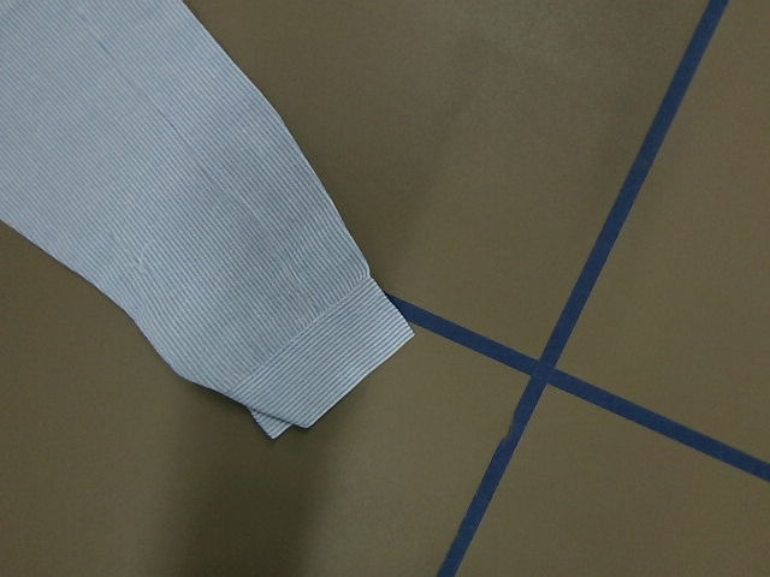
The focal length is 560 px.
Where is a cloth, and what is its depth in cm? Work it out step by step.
Location: (153, 173)
Edge pixels: (82, 276), (273, 110)
Size in pixels = sqrt((273 - 82)^2 + (276 - 110)^2) = 253 px
Actual size: about 14.7 cm
Depth = focal length * actual size / size in pixels = 560 * 14.7 / 253 = 32.5 cm
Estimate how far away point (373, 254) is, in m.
0.321
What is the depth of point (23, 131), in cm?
32.2
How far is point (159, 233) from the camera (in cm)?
32.3
